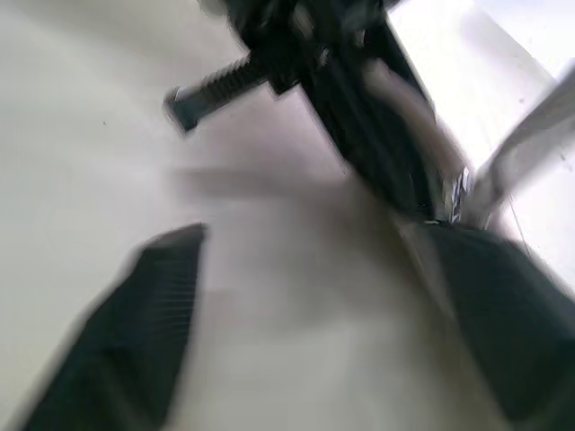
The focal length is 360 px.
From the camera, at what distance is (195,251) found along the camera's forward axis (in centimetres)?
8.6

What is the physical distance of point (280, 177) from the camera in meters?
0.153

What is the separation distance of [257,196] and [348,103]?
0.051m

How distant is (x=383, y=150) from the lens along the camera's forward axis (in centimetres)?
11.3

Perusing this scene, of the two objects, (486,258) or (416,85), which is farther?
(416,85)

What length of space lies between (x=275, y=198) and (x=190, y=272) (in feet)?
0.234

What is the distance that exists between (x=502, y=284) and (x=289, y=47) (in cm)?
9.5

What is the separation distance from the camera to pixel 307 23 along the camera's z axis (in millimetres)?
109

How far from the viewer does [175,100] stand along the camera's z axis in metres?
0.121

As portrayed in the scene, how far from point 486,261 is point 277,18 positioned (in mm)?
97

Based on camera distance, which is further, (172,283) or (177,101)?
(177,101)

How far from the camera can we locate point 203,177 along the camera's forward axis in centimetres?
13.4

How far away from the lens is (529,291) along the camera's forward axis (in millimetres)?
65

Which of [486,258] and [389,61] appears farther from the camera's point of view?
[389,61]

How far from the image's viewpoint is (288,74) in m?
0.124

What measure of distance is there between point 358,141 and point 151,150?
0.240 feet

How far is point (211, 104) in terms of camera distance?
0.124 metres

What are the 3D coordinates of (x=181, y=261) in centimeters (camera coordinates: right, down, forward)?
(-2.3, 1.0, 7.8)

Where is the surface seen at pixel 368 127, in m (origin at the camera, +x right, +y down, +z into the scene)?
(0.027, -0.028, 0.115)

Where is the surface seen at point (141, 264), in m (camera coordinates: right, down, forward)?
(-0.030, 0.010, 0.074)

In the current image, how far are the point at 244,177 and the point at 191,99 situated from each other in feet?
0.121
